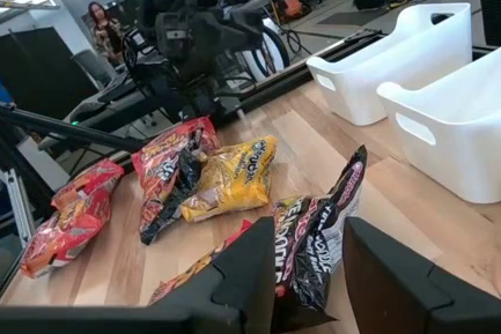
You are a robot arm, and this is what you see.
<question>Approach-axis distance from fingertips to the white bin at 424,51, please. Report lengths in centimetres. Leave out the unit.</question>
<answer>39.0</answer>
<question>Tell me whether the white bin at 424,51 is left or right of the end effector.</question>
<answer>right</answer>
